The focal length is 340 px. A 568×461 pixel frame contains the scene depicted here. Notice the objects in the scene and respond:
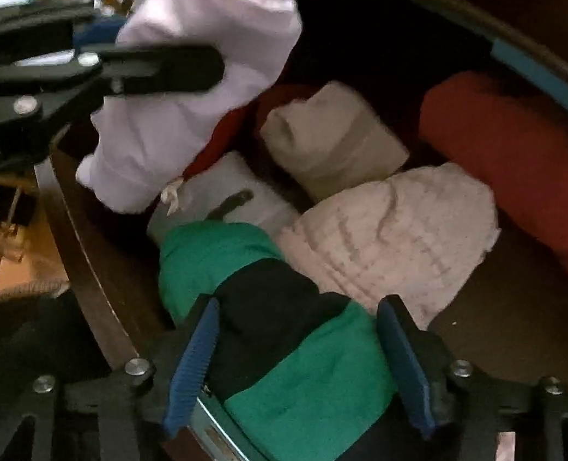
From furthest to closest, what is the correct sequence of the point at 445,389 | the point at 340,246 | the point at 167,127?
the point at 340,246 > the point at 167,127 > the point at 445,389

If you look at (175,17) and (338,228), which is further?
(338,228)

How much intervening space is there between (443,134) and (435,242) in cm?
5.8

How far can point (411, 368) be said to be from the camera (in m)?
0.08

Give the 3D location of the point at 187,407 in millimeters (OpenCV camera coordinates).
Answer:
(-27, 50, 81)

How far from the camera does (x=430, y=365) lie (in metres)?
0.08

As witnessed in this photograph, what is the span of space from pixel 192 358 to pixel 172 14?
0.326 ft

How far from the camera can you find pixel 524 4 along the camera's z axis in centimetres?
6.0

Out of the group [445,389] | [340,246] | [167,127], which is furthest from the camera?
[340,246]

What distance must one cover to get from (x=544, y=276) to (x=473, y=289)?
0.04 m

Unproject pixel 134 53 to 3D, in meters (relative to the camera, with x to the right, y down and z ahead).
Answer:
(-0.043, -0.050, 0.077)

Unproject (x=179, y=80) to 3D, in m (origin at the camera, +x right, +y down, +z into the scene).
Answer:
(-0.032, -0.044, 0.088)

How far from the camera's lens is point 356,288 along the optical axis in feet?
0.42

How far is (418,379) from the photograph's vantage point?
0.249ft

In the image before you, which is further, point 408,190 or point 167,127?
point 408,190

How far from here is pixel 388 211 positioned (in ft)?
0.45

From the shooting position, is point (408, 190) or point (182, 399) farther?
point (408, 190)

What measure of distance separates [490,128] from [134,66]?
0.15m

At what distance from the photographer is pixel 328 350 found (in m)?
0.10

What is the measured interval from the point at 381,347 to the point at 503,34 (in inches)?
4.46

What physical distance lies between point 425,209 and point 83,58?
0.14m

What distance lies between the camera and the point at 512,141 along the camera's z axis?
0.412 ft

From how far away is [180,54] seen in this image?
3.27 inches
